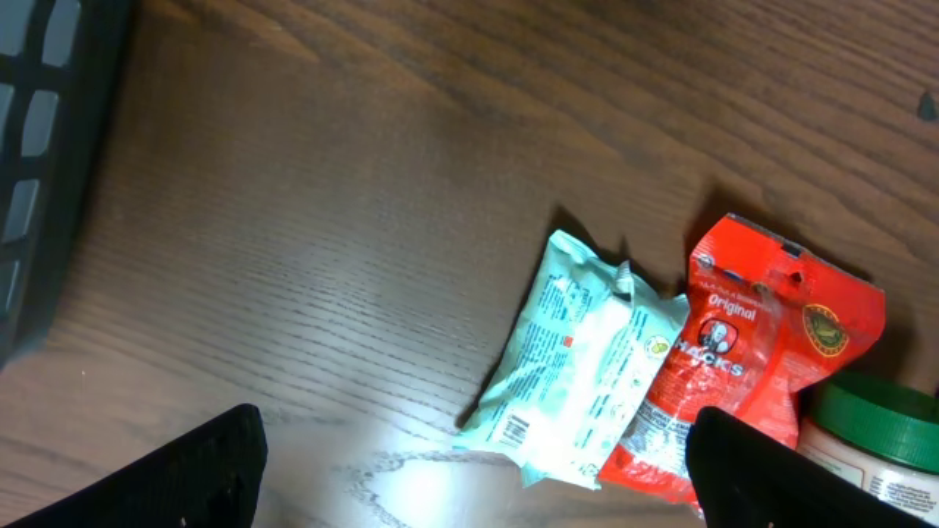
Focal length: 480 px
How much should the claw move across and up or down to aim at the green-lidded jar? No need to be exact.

I'd say 0.19 metres right and 0.10 metres down.

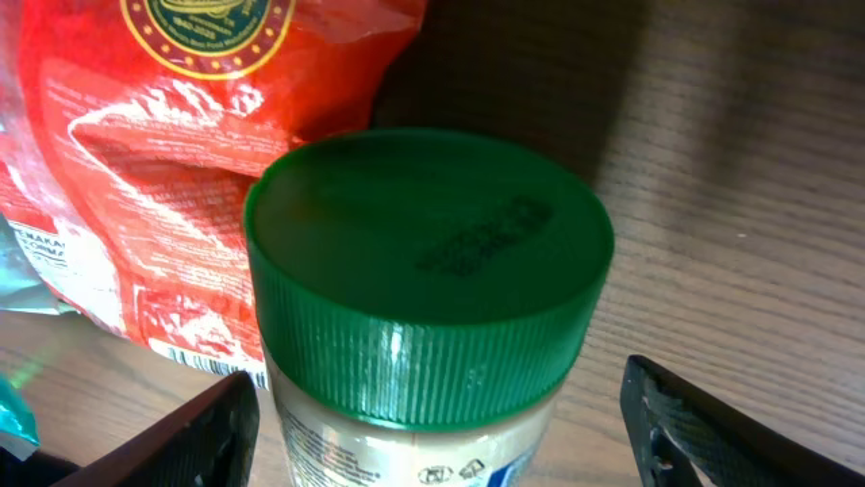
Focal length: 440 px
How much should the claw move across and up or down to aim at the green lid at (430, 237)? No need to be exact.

I'd say 0.00 metres right and 0.04 metres up.

